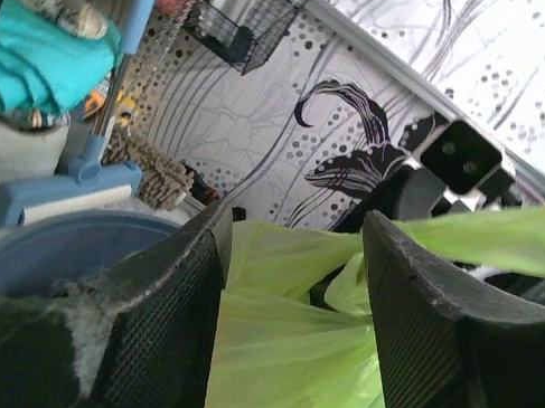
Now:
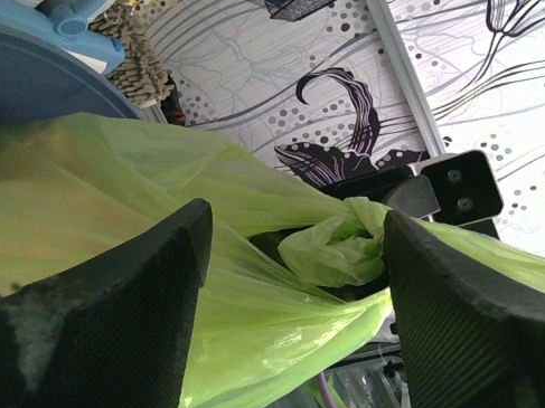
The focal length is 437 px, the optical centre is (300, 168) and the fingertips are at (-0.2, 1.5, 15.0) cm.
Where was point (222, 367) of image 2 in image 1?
out of view
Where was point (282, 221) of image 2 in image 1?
[322, 270]
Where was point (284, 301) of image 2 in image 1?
[352, 338]
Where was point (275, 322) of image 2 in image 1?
[353, 357]
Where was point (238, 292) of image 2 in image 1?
[315, 347]
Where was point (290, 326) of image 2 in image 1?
[366, 357]
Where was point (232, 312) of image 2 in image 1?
[317, 365]
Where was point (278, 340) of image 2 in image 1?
[363, 372]
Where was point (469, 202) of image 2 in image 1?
[472, 165]
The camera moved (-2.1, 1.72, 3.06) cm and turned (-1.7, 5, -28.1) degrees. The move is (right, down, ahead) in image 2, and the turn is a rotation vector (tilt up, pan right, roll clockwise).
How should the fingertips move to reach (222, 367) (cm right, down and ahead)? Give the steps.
Same point in image 1: out of view, so can't triangulate
Estimated depth ≈ 15.2 cm
Right of the camera = (x − centre x) × depth / focal length = (222 − 300) × 15.2 / 437 = -2.7 cm
Down from the camera = (y − centre y) × depth / focal length = (367 − 168) × 15.2 / 437 = 6.9 cm
Offset = (right, down, depth) − fingertips = (-2.7, 6.9, 15.2) − (-0.2, 1.5, 15.0) = (-2.5, 5.4, 0.2) cm
Would closing now pinch that exact spot? no
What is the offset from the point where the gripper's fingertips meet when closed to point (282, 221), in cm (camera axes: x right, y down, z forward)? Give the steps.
Same point in image 1: (322, 270)
Lens distortion: small
Without the rotation = (322, 270) rotated by (1.7, -5, 28.1) degrees = (238, 246)
Shift in x = 238 − 282 = -44 px
Pixels from centre = 238 − 300 = -62 px
Depth = (focal length × move right − pixels from centre × move ahead) / shift = (437 × (-2.1) − (-62) × 3.06) / (-44) = (-917.7 − (-189.72)) / (-44) = -727.98 / (-44) = 16.5 cm
Right of the camera = (x − centre x) × depth / focal length = (282 − 300) × 16.5 / 437 = -0.7 cm
Down from the camera = (y − centre y) × depth / focal length = (221 − 168) × 16.5 / 437 = 2.0 cm
Offset = (right, down, depth) − fingertips = (-0.7, 2.0, 16.5) − (-0.2, 1.5, 15.0) = (-0.5, 0.5, 1.5) cm
Would closing now pinch that exact spot? maybe
